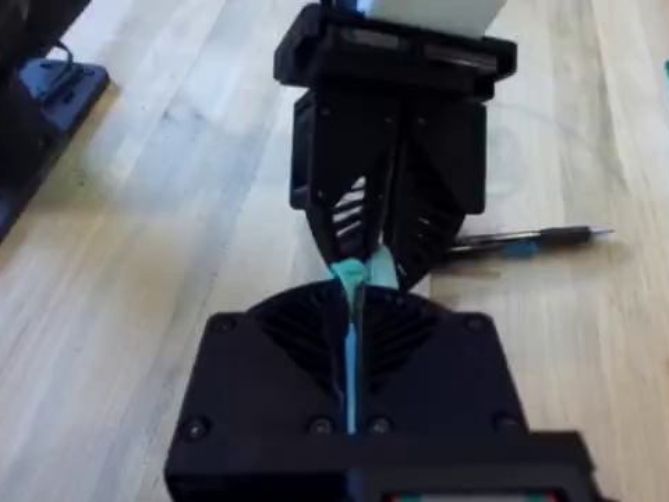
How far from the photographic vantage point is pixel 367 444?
10.3 cm

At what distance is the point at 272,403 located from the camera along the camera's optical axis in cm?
12.1

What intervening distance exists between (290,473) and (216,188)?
30.3 centimetres

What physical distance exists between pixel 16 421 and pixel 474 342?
10.52 inches

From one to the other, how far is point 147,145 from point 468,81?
27.1 cm

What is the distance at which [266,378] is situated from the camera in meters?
0.128

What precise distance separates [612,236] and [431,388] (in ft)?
0.951

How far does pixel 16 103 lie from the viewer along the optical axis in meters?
0.353

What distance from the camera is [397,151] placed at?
0.237 metres

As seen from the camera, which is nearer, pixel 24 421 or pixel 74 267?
pixel 24 421

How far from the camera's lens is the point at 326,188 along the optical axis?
8.59 inches

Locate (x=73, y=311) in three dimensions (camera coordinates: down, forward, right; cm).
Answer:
(3.8, 32.2, -16.2)

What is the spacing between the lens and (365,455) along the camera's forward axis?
10.0 centimetres

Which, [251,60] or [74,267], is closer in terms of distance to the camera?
[74,267]

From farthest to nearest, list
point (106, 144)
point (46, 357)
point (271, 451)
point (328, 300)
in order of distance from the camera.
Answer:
point (106, 144) → point (46, 357) → point (328, 300) → point (271, 451)

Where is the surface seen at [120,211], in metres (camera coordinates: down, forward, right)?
(-0.028, 0.365, -0.152)

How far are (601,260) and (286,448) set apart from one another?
1.009 ft

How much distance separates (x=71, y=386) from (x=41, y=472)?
0.045 meters

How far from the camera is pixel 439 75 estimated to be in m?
0.222

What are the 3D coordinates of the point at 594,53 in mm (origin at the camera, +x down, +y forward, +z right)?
(-184, 467, 243)

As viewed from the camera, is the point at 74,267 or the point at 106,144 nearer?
the point at 74,267

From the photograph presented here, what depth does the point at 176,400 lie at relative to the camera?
291 millimetres

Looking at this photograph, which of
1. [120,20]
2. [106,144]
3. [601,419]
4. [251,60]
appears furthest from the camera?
[120,20]
